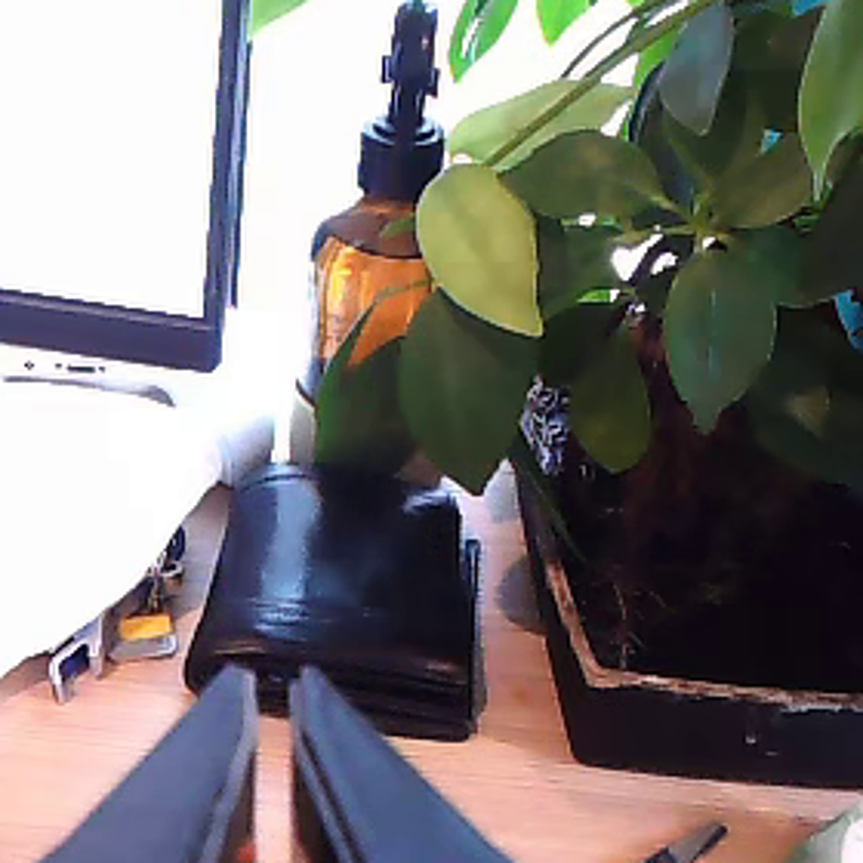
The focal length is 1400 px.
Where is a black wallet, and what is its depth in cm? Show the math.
Location: (346, 571)
Edges: (218, 573), (475, 620)
Size in the image = √((475 - 218)² + (620 - 573)²) = 261 px
Physical size ≈ 8.9 cm
Distance = focal length · physical size / size in the image = 1400 · 8.9 / 261 = 47.7 cm
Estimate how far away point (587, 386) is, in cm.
41.7
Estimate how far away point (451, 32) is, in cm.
50.5
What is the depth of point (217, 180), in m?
0.40
